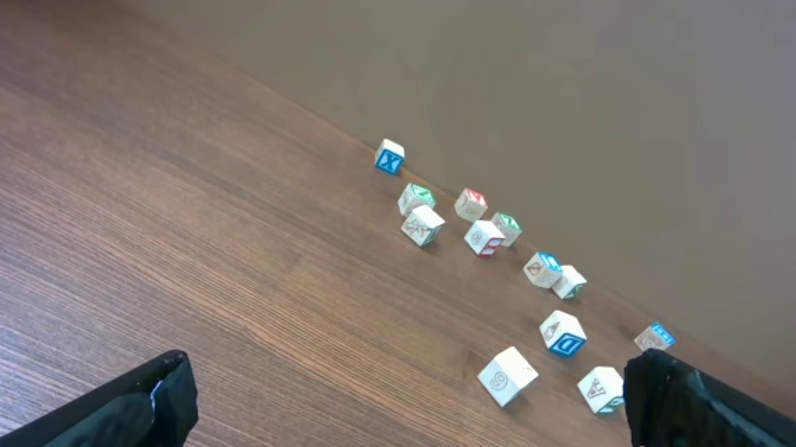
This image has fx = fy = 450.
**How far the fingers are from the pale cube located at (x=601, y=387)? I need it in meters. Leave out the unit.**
0.378

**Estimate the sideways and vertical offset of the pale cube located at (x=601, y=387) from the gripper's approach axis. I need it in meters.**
right by 0.167, down by 0.251

